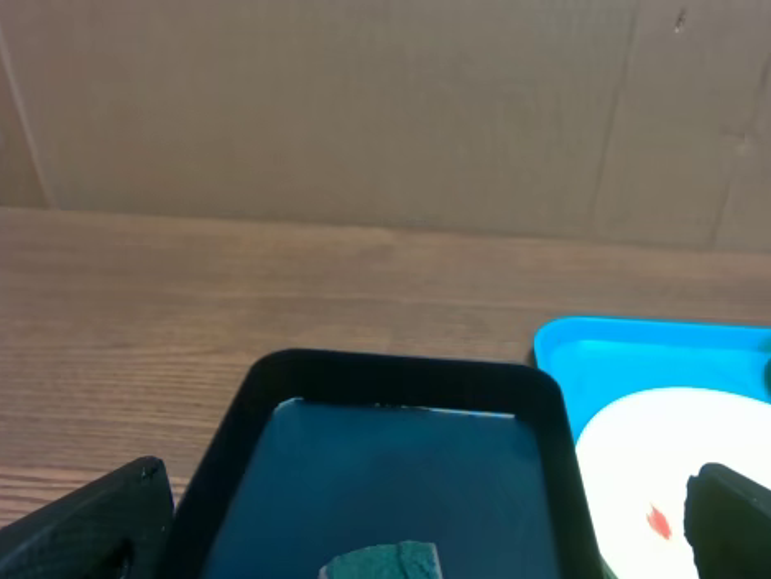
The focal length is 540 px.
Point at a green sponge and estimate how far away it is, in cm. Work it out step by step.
Location: (383, 568)
Endpoints: (324, 566), (439, 566)
Span in pixels = 439 - 324 = 115 px
Actual span: about 4.8 cm
Depth = focal length * actual span / span in pixels = 540 * 4.8 / 115 = 22.5 cm
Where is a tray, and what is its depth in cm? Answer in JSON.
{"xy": [610, 356], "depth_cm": 41.4}
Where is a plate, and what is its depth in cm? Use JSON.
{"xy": [668, 430], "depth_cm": 32.7}
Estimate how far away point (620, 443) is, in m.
0.31
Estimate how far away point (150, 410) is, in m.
0.34
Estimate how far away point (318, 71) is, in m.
0.55
